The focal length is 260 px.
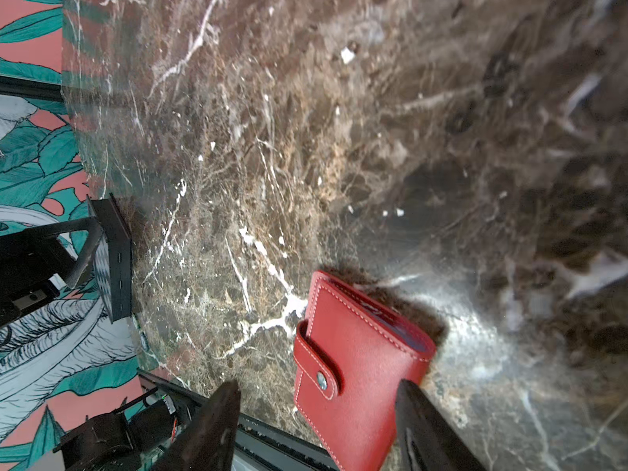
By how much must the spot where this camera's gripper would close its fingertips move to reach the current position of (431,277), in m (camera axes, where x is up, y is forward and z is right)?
(0.034, 0.034, 0.057)

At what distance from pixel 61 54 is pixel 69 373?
0.673 metres

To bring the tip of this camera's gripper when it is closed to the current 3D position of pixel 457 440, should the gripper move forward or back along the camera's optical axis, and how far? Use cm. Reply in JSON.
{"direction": "back", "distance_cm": 2.9}

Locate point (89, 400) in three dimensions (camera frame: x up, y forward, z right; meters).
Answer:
(-0.374, 0.628, -0.543)

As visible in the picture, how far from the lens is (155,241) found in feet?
1.303

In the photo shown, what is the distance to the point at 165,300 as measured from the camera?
417 mm

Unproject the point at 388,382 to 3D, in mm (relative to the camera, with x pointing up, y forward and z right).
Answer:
(-69, 130, 37)

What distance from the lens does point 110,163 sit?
1.615 ft

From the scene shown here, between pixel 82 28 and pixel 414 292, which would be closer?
pixel 414 292

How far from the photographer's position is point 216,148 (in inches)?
9.25

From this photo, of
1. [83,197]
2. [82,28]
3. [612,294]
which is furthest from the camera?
[83,197]

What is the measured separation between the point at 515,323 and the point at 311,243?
114mm

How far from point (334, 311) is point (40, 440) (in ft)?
2.707

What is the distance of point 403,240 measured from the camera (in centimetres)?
13.3

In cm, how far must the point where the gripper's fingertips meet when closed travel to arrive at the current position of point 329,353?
6.5

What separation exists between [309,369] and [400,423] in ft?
0.298

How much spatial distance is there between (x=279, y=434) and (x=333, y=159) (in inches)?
9.64

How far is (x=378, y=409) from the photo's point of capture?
0.448 ft

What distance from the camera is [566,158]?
9.0 centimetres

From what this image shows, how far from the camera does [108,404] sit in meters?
0.649

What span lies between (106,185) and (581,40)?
685mm

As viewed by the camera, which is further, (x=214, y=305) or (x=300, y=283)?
(x=214, y=305)

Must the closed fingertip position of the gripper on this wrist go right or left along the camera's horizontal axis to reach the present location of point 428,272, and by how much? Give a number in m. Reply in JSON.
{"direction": "right", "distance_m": 0.056}

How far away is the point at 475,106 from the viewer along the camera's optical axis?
105 mm

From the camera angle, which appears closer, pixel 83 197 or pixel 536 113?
pixel 536 113

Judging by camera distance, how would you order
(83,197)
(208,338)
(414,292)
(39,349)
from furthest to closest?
1. (83,197)
2. (39,349)
3. (208,338)
4. (414,292)

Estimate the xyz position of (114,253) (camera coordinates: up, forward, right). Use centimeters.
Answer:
(-3.1, 48.2, -36.2)
